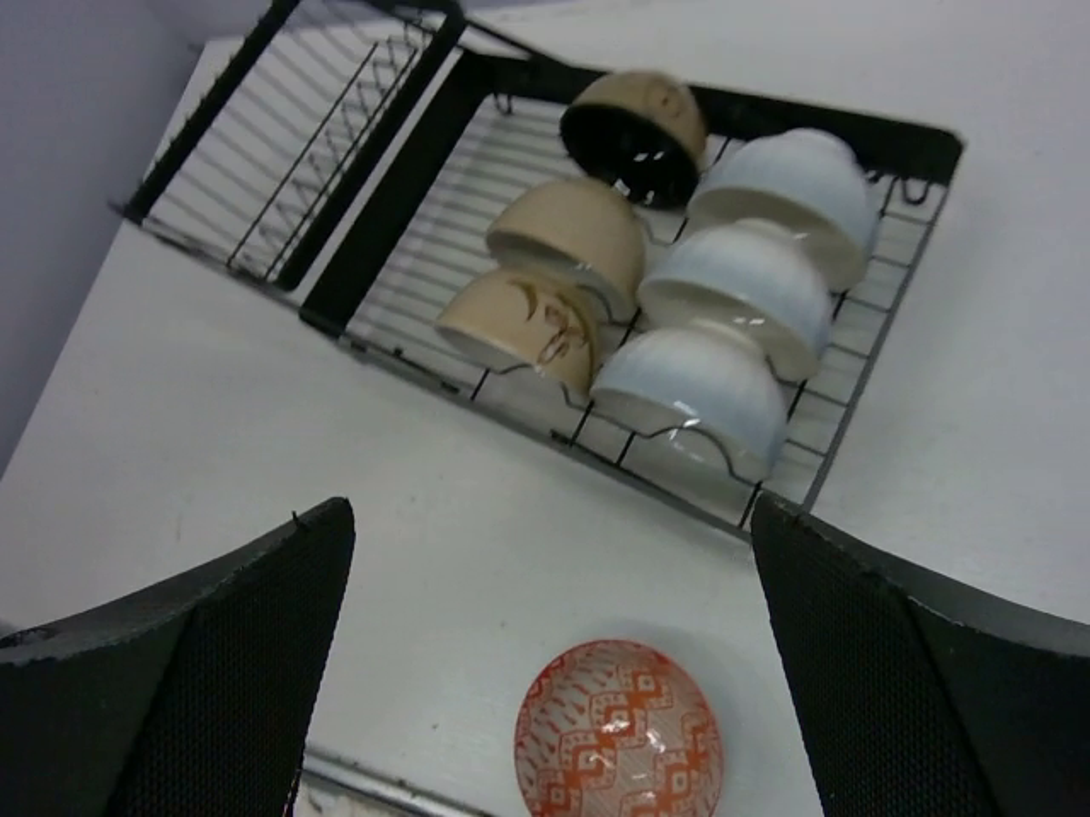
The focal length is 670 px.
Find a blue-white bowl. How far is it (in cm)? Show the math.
Location: (801, 179)
Edge pixels: (726, 159), (873, 232)
Size in pixels = sqrt((873 - 726)**2 + (232 - 159)**2) = 164 px
Actual size ~ 9.5 cm
Distance = focal length * actual size / size in pixels = 670 * 9.5 / 164 = 38.8 cm
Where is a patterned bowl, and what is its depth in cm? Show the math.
Location: (615, 732)
Edge pixels: (516, 728), (717, 728)
Size in pixels = 717 - 516 = 201 px
Actual size ~ 11.4 cm
Distance = focal length * actual size / size in pixels = 670 * 11.4 / 201 = 38.0 cm
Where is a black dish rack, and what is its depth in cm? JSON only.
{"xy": [309, 111], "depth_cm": 71.5}
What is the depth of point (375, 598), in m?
0.502
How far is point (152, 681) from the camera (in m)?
0.076
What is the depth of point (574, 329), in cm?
41.6
